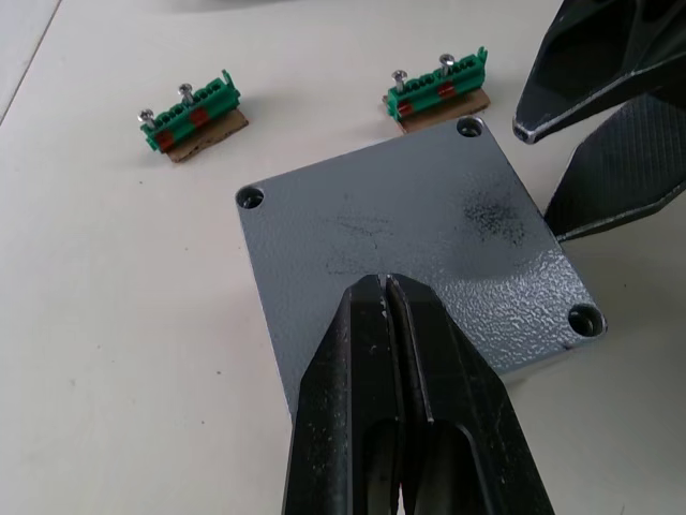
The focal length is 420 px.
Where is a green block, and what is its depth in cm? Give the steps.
Position in the image: (420, 93)
Edges: (386, 109), (484, 65)
Span in pixels = √((484 − 386)² + (109 − 65)²) = 107 px
Physical span ≈ 4.7 cm
Depth = focal length × physical span ÷ span in pixels = 420 × 4.7 ÷ 107 = 18.4 cm
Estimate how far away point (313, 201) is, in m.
0.118
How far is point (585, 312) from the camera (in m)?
0.099
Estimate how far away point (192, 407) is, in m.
0.151
